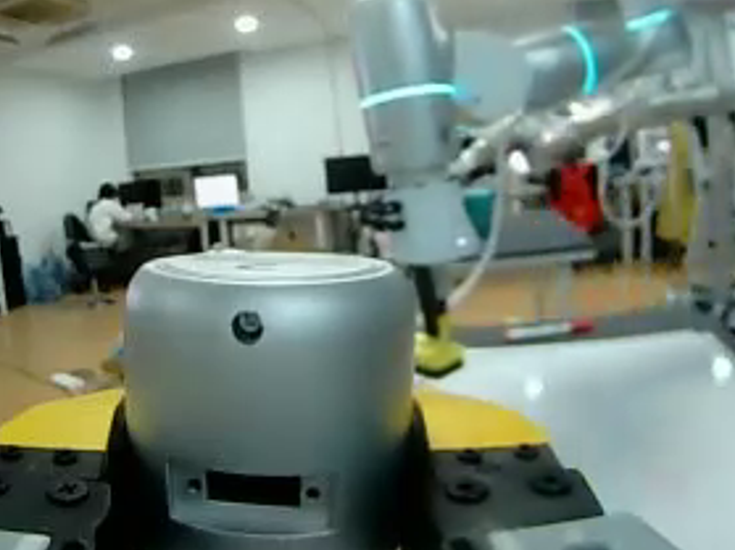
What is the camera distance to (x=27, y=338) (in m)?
3.55

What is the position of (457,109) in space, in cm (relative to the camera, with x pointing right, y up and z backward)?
(9.7, 17.0, -56.3)

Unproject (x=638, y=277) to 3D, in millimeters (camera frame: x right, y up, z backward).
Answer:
(2048, -109, -3886)

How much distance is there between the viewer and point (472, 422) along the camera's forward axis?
0.316ft

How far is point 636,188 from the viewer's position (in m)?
4.39

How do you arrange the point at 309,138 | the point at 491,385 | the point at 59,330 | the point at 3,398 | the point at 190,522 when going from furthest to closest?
the point at 309,138
the point at 59,330
the point at 3,398
the point at 491,385
the point at 190,522

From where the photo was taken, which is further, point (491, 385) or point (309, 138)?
point (309, 138)

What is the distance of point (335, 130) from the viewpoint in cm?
534.4

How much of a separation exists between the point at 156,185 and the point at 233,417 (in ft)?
19.58

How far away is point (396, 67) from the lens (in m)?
0.52

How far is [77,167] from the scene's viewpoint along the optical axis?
5.22 m

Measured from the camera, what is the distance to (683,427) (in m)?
0.47

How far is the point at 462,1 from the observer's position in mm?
4561

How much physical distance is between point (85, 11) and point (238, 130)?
2042 mm

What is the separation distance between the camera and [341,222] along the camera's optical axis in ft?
15.73

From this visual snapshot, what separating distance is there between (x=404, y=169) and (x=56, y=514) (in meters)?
0.51

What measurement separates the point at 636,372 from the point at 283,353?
66.5 cm

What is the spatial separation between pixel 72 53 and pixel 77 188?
4.723 ft

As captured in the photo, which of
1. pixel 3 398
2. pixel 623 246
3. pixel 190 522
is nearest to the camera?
pixel 190 522

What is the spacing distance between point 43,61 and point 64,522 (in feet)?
19.14

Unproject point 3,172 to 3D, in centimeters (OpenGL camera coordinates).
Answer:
(-340.0, 84.2, -439.1)

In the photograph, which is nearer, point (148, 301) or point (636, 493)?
point (148, 301)

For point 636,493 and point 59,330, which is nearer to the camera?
point 636,493
